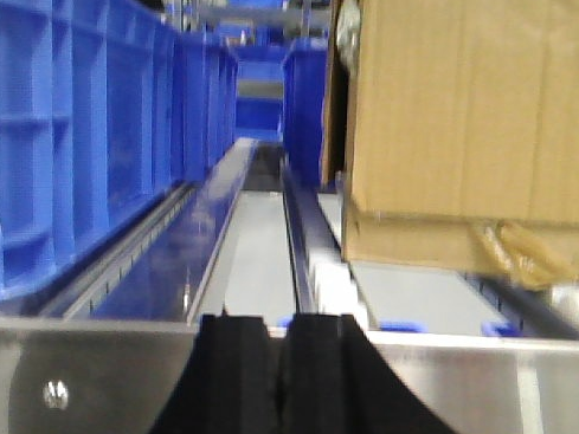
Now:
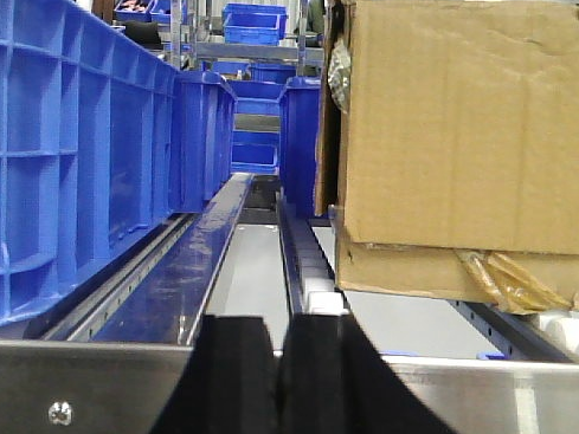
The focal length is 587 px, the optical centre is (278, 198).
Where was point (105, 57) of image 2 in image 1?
[100, 15]
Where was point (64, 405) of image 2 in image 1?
[60, 388]
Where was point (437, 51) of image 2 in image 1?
[452, 8]
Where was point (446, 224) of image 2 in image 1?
[459, 192]
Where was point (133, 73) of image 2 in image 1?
[131, 34]
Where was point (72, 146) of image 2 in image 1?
[66, 110]
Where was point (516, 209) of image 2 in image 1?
[532, 177]
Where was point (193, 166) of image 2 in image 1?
[195, 132]
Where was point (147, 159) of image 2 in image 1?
[147, 124]
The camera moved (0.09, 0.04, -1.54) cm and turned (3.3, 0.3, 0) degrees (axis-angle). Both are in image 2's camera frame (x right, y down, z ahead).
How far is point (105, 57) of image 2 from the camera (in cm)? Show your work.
Same point in image 1: (100, 15)
Lens distortion: small
With the camera's turn undone = (100, 15) rotated by (-3.3, -0.3, 0) degrees = (100, 51)
Disparity in y = 51 - 57 = -6 px, too small to triangulate
Depth ~ 39.0 cm
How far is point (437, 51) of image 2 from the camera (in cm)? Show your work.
Same point in image 1: (452, 8)
Lens distortion: small
With the camera's turn undone = (452, 8) rotated by (-3.3, -0.3, 0) degrees = (446, 45)
Disparity in x = 446 - 437 = 9 px, too small to triangulate
Depth ~ 37.7 cm
